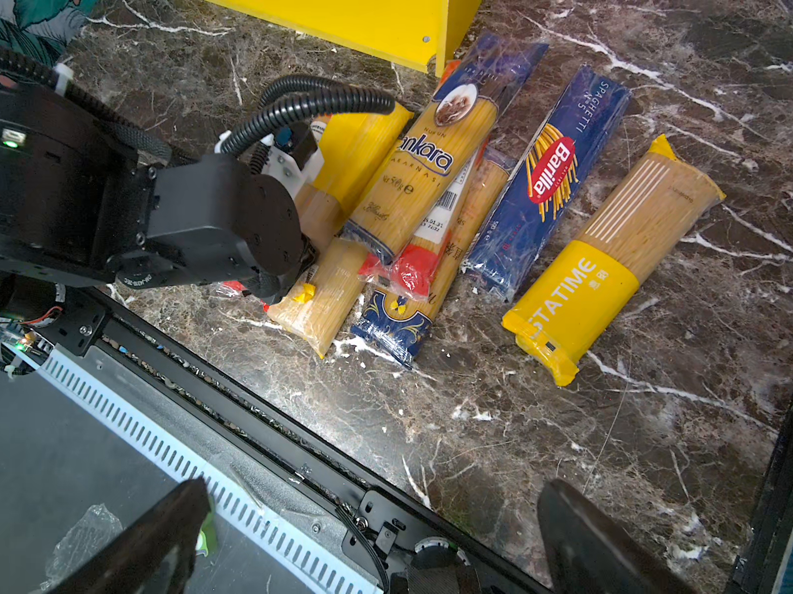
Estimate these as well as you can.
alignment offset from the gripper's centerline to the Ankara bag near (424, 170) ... right 2.4 inches and up 2.0 inches
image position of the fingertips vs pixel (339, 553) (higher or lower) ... higher
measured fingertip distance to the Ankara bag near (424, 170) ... 12.5 inches
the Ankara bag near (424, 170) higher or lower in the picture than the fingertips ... higher
